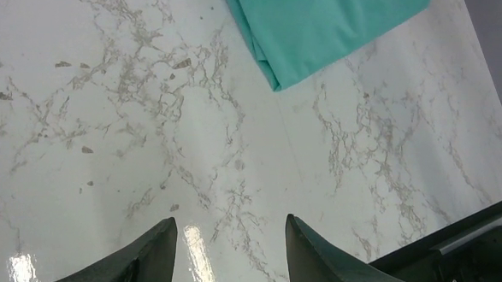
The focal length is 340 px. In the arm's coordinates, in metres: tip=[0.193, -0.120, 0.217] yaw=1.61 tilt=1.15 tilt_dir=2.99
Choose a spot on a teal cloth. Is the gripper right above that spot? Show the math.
Teal cloth: at (299, 23)
Where the gripper would land: (150, 246)
Error right in the image ≈ 0.160 m
Error up in the image ≈ 0.272 m
Image right, in the arm's axes = (cos(yaw), sin(yaw)) = (cos(1.61), sin(1.61)) = (-0.039, 0.999)
Image up, in the arm's axes = (-sin(yaw), cos(yaw)) = (-0.999, -0.039)
Move = error right · image right + error up · image up = 0.160 · (-0.039, 0.999) + 0.272 · (-0.999, -0.039) = (-0.278, 0.149) m
New position = tip + move = (0.193, -0.120) + (-0.278, 0.149) = (-0.085, 0.029) m
Distance to move = √((-0.278)² + 0.149²) = 0.315 m
Lined up (within 0.02 m)? 0.315 ≥ 0.02, so no
